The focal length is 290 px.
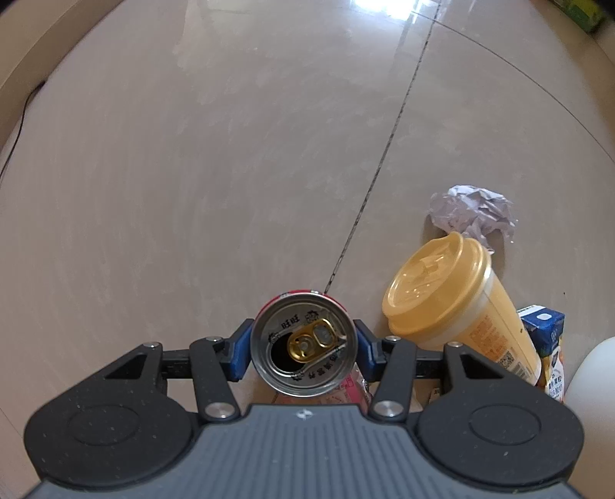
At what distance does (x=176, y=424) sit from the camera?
0.175 ft

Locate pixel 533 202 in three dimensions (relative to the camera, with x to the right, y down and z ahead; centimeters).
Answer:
(25.2, -6.6, 24.1)

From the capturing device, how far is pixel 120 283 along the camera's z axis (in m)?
0.22

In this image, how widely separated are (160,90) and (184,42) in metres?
0.08

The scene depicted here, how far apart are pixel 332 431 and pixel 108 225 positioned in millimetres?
267

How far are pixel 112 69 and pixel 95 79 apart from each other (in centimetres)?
2.9

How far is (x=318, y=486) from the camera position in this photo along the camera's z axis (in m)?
0.04

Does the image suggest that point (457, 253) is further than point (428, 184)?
No

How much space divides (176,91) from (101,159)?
0.11 metres

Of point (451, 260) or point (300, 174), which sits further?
point (300, 174)

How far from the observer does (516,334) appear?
0.511 feet

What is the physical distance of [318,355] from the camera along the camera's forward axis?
0.13m

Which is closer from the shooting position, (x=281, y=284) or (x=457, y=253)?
(x=457, y=253)

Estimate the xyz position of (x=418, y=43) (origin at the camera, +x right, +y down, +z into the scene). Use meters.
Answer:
(0.141, -0.274, 0.262)

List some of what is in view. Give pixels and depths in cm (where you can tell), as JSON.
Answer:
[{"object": "yellow lidded cup", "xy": [454, 306], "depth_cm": 14.8}, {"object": "red wrapper", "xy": [354, 388]}, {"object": "black cable", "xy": [19, 134]}, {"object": "opened red drink can", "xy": [303, 347], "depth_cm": 13.1}, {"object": "blue carton", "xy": [546, 338], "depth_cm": 17.6}]

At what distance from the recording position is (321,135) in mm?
240

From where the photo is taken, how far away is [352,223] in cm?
23.1

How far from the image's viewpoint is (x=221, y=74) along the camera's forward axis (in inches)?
9.71
